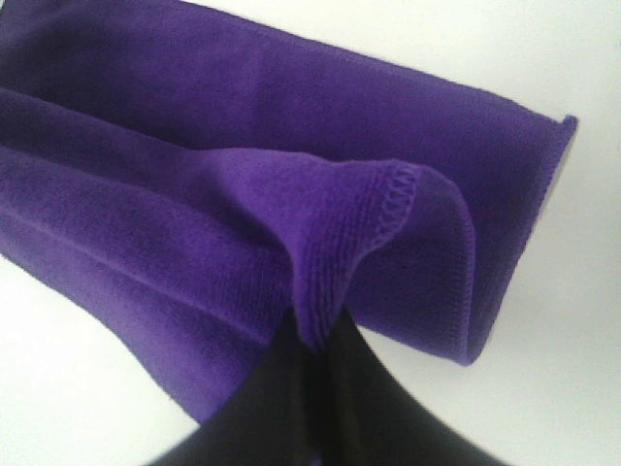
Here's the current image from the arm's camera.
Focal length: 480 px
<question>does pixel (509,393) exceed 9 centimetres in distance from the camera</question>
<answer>yes</answer>
